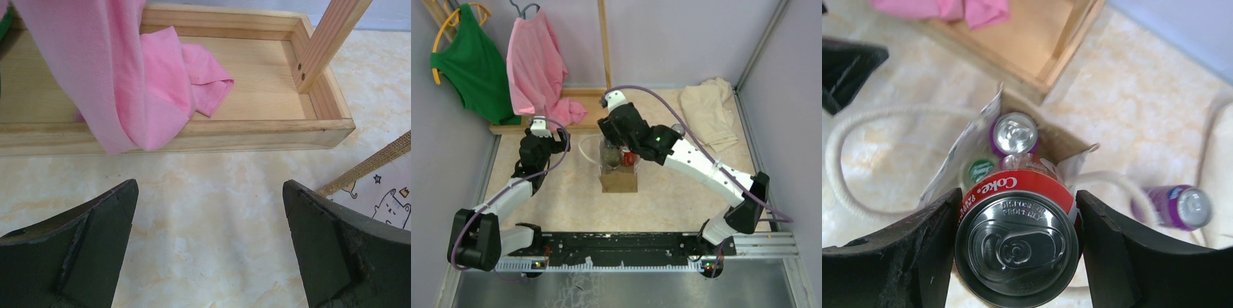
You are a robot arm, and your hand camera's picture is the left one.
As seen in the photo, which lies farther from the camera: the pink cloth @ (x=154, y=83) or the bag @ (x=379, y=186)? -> That would be the pink cloth.
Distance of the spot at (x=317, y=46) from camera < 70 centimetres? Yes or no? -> Yes
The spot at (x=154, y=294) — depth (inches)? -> 10 inches from the camera.
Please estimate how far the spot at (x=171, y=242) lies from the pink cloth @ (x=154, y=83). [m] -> Estimated: 0.18 metres.
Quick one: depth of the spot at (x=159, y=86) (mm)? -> 301 millimetres, roughly.
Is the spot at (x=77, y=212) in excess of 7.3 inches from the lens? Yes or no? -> No
